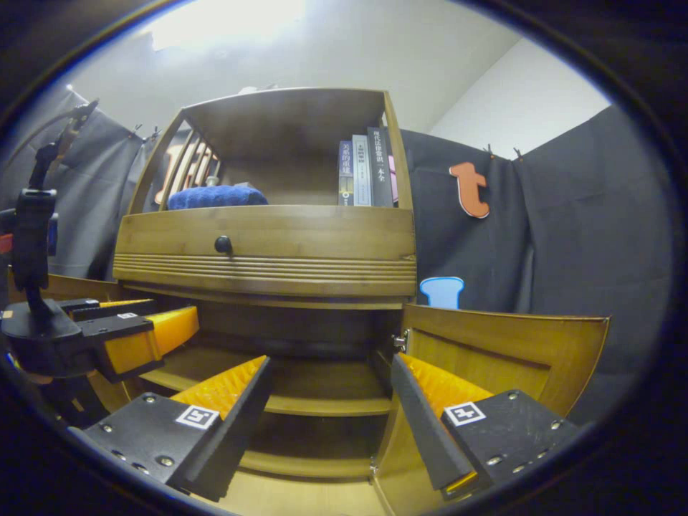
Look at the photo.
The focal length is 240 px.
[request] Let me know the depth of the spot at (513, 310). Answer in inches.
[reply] 28.1 in
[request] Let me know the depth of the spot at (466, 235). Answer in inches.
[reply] 30.0 in
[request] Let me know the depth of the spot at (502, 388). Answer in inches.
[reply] 4.5 in
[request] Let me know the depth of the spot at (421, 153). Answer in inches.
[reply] 32.5 in
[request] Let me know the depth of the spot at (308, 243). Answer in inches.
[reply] 11.2 in
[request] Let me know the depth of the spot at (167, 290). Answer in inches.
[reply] 10.4 in
